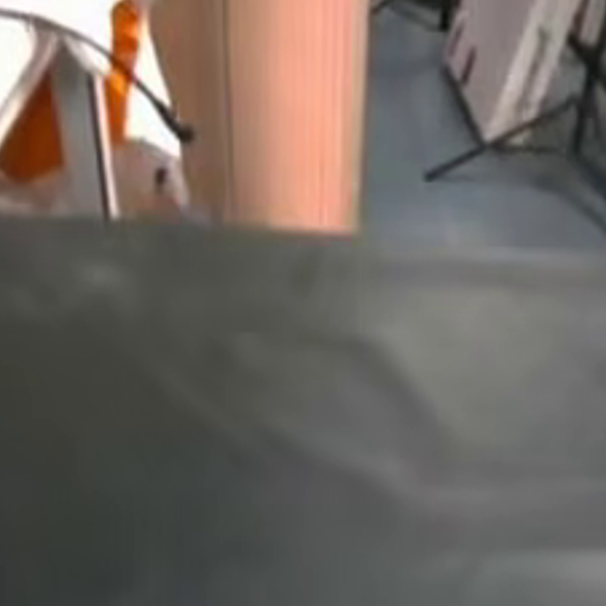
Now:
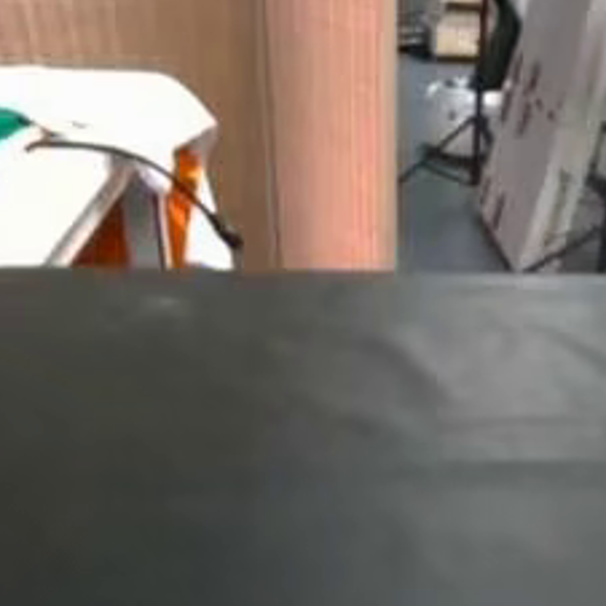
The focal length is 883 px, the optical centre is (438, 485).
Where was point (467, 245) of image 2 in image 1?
[434, 105]
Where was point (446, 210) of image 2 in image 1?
[412, 61]
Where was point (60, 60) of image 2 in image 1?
out of view
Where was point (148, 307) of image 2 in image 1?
[83, 281]
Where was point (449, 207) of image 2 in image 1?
[415, 58]
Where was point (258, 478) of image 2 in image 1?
[219, 555]
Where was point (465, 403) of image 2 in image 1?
[464, 444]
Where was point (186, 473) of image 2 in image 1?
[130, 544]
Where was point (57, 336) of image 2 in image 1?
out of view
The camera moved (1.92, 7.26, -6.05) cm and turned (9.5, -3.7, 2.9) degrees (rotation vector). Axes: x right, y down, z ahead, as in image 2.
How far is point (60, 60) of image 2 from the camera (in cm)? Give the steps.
In image 1: out of view, so can't triangulate
Depth ≈ 146.8 cm
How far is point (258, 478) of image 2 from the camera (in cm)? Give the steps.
In image 1: (219, 555)
Lens distortion: small
Without the rotation = (219, 555) rotated by (-9.5, 3.7, -2.9) degrees = (281, 713)
Shift in y = 713 − 478 = 235 px
Pixels from centre = 713 − 485 = 228 px
Depth = (focal length × move down − pixels from centre × move ahead) ÷ shift = (883 × 7.26 − 228 × (-6.05)) ÷ 235 = (6410.58 − (-1379.4)) ÷ 235 = 7789.98 ÷ 235 = 33.1 cm
